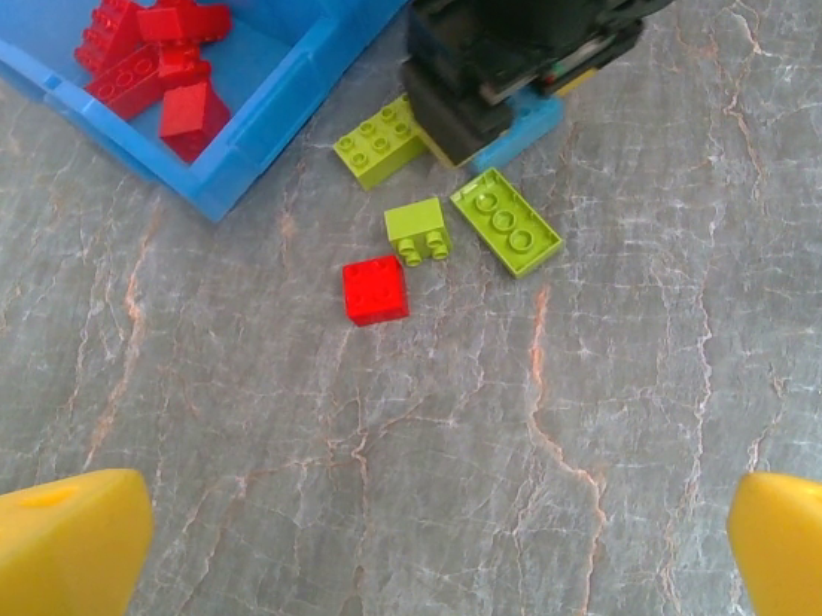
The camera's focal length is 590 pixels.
Input: If the red lego seen at <373, 283> slid into the small green brick seen at <518, 235>, which way would the small green brick seen at <518, 235> get knocked from the camera's view, right or left?
A. left B. right
Output: B. right
Input: As seen from the camera, a string stretched from the gripper to the small green brick seen at <518, 235> would run in which direction, right or left?
A. right B. left
Output: A. right
